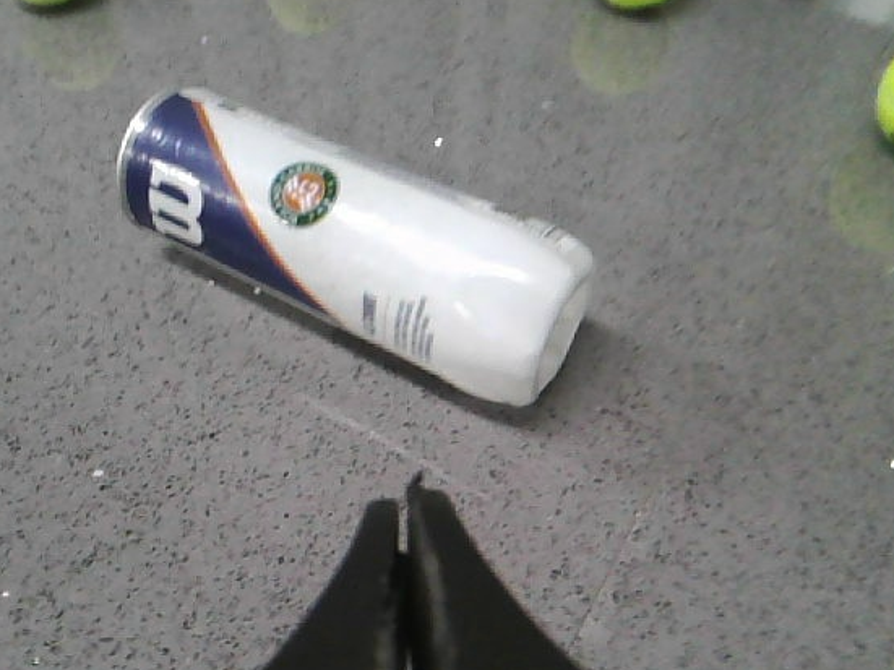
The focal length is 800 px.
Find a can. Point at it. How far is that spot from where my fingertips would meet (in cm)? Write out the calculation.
Where the fingertips would meet: at (414, 555), depth: about 11.7 cm
Can: at (469, 289), depth: about 30.1 cm
Ahead = object depth - fingertip depth = 30.1 - 11.7 = 18.4 cm
Right of the fingertips: about 2.6 cm
Down from the fingertips: about -5.0 cm
Distance = sqrt(ahead^2 + right^2 + down^2) = sqrt(18.4^2 + 2.6^2 + (-5.0)^2) = 19.2 cm
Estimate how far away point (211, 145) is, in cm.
34.8
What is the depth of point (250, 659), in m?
0.279
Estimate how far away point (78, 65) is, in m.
0.510
